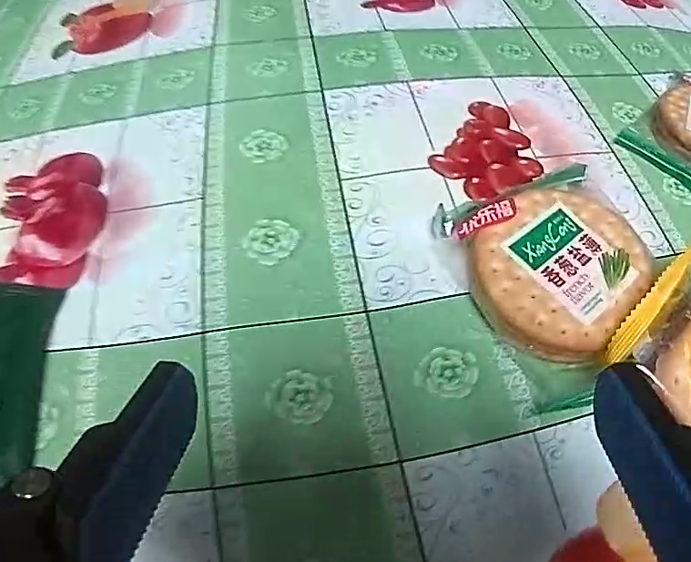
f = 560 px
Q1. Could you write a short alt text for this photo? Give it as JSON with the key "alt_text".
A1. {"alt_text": "Wrapped round crackers on a green and white tablecloth printed with fruit, seen from between a gripper's fingers"}

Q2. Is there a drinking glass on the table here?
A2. No, none in view.

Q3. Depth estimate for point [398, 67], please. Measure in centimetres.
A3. Approx. 28.8 cm

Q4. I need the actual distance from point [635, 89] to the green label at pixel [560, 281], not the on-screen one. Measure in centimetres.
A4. Approx. 17.7 cm

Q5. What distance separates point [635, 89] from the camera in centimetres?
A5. Approx. 28.6 cm

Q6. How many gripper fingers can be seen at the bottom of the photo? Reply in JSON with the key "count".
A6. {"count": 2}

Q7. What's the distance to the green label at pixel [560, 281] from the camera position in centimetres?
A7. Approx. 18.7 cm

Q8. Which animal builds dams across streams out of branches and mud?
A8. The beaver

